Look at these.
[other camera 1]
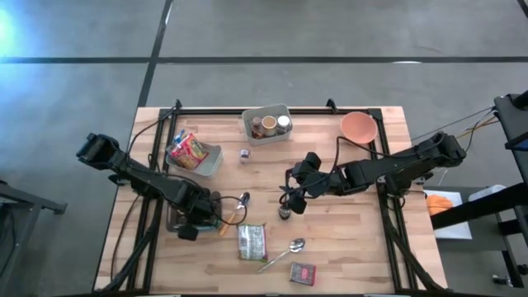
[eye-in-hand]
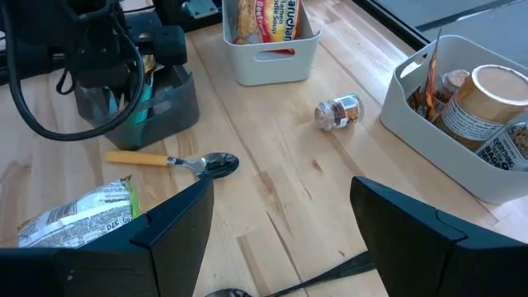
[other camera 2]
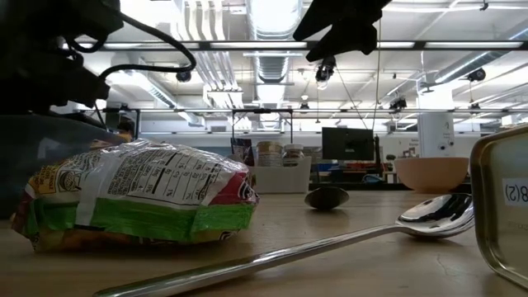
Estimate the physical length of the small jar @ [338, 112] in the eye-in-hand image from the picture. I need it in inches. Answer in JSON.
{"result_in": 2.5}
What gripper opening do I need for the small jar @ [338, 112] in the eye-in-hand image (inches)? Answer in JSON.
{"result_in": 1.6}
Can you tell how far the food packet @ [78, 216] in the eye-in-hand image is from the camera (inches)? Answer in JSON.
{"result_in": 10.5}
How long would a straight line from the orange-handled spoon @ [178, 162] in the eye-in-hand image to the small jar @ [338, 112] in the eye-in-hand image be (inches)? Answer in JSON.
{"result_in": 8.6}
